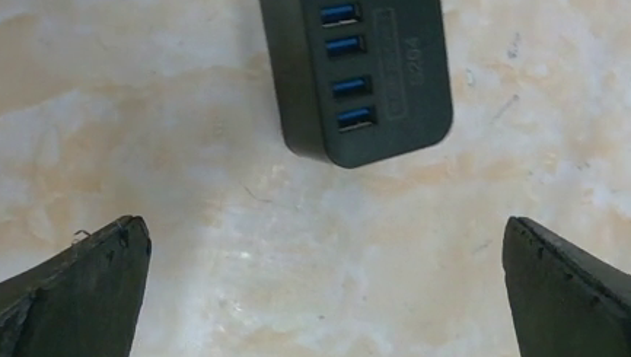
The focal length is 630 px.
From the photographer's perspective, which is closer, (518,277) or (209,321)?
(518,277)

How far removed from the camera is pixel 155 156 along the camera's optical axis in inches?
7.68

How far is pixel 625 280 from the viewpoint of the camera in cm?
10.6

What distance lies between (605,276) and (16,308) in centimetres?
9.4

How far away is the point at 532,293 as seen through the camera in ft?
0.423

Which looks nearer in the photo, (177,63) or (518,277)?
(518,277)

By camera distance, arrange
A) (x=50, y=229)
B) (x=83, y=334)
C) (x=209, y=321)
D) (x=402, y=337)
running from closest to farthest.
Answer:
(x=83, y=334), (x=50, y=229), (x=209, y=321), (x=402, y=337)

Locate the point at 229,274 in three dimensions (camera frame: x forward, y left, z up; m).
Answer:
(0.212, 0.029, -0.032)

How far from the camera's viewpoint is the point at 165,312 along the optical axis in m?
0.204

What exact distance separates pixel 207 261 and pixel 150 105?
0.176 feet

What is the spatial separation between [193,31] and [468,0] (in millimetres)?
108

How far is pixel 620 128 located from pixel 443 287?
0.115 m

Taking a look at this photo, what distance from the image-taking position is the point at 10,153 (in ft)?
0.582

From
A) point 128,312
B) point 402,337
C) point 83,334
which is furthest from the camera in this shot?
point 402,337

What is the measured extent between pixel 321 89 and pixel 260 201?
49mm

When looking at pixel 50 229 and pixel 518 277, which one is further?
pixel 50 229

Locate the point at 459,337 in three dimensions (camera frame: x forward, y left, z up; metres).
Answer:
(0.259, -0.059, -0.065)

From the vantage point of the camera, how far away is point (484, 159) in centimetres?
25.2

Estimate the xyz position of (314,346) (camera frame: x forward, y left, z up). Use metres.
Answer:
(0.230, 0.001, -0.060)

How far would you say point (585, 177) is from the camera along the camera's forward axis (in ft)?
0.912

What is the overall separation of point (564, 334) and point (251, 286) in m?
0.123

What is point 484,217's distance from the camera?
0.839ft

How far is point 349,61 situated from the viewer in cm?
18.5
